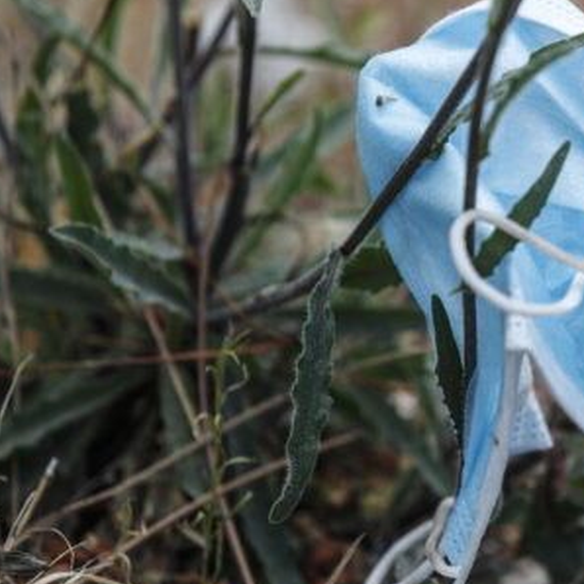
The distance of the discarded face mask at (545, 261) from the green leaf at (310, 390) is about 7.3 cm.
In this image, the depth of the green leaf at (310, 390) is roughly 67.7 cm.
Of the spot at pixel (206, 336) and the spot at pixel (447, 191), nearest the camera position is the spot at pixel (447, 191).
